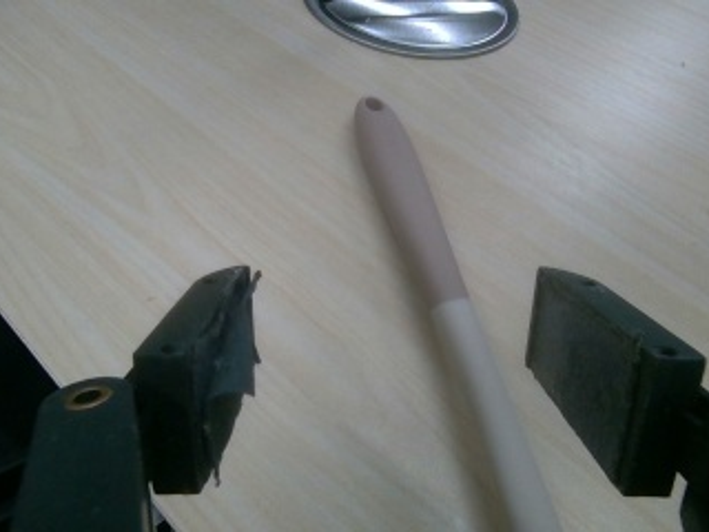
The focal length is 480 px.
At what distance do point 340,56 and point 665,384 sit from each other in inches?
10.09

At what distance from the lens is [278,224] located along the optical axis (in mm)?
201

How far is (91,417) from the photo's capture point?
0.06 metres

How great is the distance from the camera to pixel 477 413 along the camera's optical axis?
159mm

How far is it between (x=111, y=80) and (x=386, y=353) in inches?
7.79

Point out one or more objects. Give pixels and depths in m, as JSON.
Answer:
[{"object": "handle", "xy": [415, 209], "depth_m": 0.203}]

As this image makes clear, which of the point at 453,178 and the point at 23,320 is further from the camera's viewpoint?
the point at 453,178

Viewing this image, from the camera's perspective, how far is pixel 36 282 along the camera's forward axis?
17.3 centimetres

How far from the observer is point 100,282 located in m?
0.18

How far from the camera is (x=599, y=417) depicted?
80 millimetres

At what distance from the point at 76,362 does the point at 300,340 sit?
0.245 ft

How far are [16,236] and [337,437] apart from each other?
0.14 meters

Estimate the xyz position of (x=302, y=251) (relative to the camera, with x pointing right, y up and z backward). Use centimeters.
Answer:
(-2.1, 0.6, -19.5)

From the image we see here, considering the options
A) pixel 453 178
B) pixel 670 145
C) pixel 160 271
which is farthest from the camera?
pixel 670 145

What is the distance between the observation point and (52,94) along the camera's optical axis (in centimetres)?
23.2

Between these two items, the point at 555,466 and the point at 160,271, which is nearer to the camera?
the point at 555,466

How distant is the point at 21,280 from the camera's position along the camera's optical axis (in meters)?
0.17

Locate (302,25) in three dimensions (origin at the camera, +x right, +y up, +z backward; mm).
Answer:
(-32, 147, -292)
